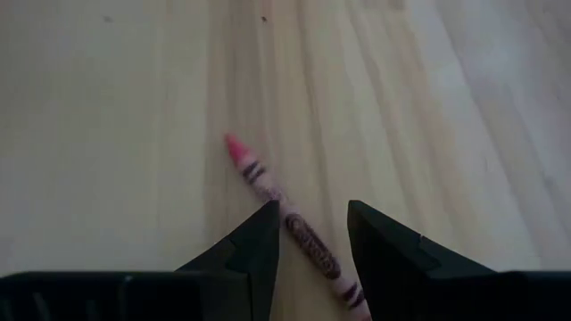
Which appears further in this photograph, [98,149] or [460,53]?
[460,53]

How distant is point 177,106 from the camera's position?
0.131 m

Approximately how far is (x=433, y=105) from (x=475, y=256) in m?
0.076

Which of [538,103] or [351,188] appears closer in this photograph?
[351,188]

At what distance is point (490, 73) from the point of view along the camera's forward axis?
0.168 meters

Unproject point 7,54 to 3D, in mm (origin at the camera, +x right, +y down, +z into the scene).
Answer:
(-126, -48, 129)

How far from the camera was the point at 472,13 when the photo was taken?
0.606 feet

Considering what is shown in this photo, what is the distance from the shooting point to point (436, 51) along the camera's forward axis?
0.551 feet

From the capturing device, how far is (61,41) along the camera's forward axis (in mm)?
136

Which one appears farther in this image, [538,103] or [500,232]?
[538,103]

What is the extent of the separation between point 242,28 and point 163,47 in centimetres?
4.1

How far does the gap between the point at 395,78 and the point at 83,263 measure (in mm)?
163

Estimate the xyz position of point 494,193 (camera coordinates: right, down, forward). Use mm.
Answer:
(99, 16, 138)

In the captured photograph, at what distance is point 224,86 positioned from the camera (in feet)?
0.456

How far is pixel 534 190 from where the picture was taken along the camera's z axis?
0.465 ft

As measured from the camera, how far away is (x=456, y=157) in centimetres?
14.2

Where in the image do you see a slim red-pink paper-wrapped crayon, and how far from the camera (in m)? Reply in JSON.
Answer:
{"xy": [287, 218], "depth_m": 0.119}

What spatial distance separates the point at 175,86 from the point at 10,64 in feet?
0.234
